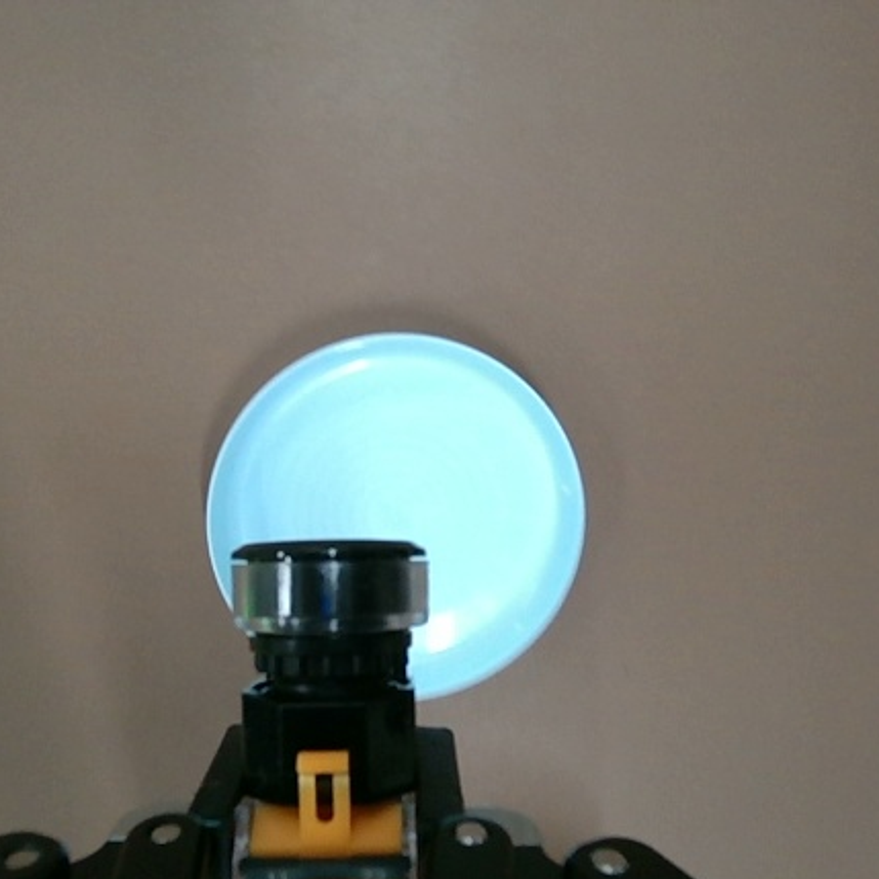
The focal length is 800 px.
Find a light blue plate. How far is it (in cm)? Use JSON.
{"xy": [388, 435], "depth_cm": 39.2}
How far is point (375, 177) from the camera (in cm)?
36.5
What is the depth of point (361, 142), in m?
0.361
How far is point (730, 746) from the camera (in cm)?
45.3
